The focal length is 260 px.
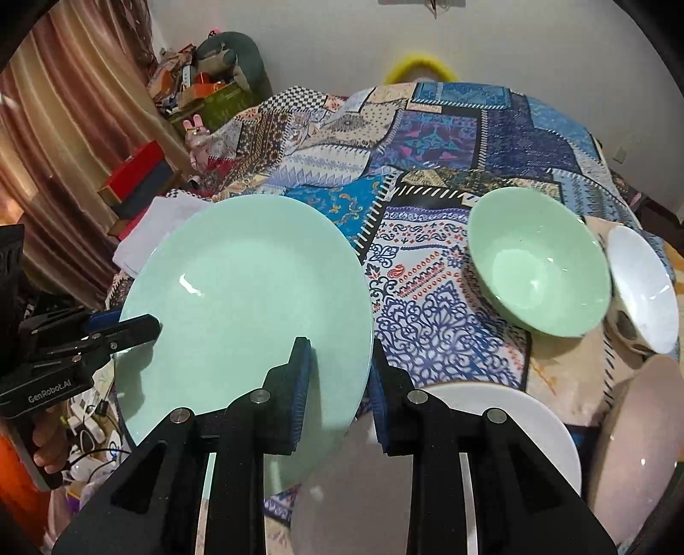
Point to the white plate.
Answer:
(544, 425)

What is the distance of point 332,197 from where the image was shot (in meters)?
0.315

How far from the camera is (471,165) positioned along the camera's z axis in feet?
1.294

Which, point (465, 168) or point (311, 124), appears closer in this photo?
point (465, 168)

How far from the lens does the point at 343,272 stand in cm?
12.5

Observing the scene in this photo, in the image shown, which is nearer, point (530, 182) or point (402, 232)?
point (402, 232)

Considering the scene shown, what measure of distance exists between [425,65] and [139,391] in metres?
1.501

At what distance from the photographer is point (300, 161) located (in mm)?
483

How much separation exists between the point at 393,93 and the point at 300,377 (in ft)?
2.438

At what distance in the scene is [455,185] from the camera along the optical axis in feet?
0.998

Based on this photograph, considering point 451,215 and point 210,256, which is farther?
point 451,215

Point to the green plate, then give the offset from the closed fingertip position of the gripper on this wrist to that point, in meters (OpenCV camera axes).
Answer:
(252, 307), offset (-0.048, -0.023, 0.017)

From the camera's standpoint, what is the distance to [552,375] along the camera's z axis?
139 mm

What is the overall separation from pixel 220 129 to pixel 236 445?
96.1cm

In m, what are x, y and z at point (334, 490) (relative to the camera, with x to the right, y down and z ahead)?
(0.000, 0.134, 0.133)

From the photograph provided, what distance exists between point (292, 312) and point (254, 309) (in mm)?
26

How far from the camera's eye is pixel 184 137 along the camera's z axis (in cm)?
124.8

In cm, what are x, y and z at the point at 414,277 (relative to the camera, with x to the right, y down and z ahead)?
(7.0, -0.6, 22.5)

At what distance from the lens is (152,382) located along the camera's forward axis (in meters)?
0.132
